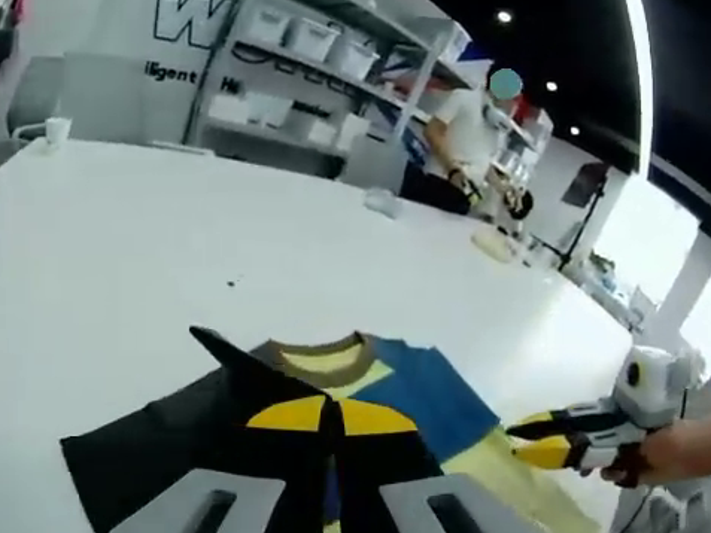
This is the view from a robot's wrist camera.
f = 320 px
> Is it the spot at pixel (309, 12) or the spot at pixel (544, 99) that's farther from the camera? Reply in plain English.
The spot at pixel (544, 99) lies farther out.
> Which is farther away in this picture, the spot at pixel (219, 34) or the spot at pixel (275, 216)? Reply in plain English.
The spot at pixel (219, 34).
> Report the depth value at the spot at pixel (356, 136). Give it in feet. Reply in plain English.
It's roughly 6.8 feet from the lens.
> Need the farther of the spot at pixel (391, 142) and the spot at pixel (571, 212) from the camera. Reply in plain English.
It would be the spot at pixel (571, 212).
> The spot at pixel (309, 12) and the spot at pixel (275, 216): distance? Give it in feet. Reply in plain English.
Looks like 7.8 feet.
